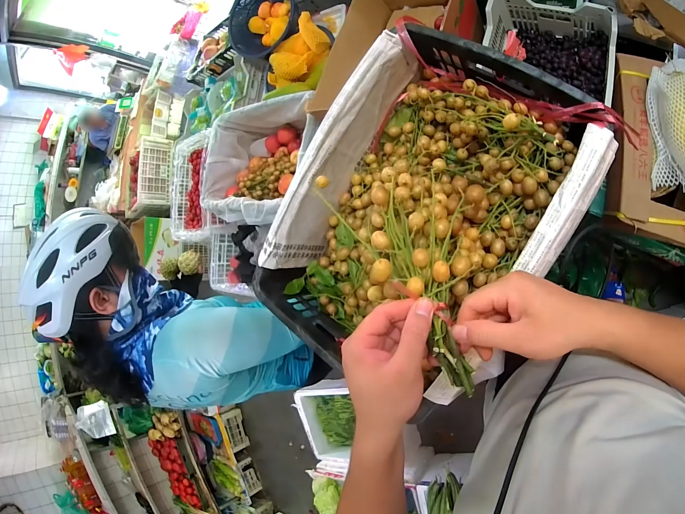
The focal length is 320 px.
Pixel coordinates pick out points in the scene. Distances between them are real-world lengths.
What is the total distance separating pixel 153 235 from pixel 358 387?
243.8cm

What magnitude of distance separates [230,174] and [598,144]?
118.2cm

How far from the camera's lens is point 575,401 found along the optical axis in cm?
22.3

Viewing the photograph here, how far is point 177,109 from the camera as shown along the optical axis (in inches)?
97.31

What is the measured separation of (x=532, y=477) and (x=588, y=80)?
93.2cm

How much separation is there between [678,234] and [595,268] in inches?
18.98

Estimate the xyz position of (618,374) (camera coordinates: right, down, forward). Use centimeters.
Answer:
(27.1, 11.7, 21.7)

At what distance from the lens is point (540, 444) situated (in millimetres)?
212

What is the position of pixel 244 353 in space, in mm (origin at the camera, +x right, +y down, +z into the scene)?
(-181, 168, 546)

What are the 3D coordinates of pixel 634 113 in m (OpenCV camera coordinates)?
(0.682, -0.383, 0.485)

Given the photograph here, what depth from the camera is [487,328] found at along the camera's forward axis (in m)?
0.253

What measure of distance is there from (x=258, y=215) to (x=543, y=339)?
2.682 ft

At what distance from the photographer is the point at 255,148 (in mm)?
1220

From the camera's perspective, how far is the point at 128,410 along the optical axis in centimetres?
216.5

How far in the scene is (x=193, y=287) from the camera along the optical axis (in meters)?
0.855

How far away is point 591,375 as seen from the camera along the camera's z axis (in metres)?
0.240

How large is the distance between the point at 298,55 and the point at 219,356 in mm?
1016

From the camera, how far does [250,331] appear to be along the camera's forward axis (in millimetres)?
559
